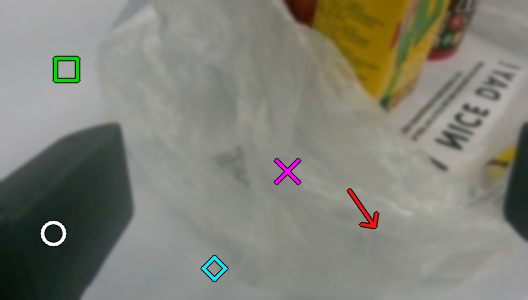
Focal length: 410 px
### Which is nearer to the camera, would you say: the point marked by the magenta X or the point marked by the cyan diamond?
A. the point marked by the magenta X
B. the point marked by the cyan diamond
A.

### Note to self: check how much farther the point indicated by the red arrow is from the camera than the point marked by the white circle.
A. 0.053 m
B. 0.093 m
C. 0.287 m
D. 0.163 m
A.

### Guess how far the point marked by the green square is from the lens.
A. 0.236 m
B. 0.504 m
A.

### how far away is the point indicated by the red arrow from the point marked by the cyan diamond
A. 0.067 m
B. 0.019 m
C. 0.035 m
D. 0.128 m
A.

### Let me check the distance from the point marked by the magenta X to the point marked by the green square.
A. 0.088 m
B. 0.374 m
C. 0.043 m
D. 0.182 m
D.

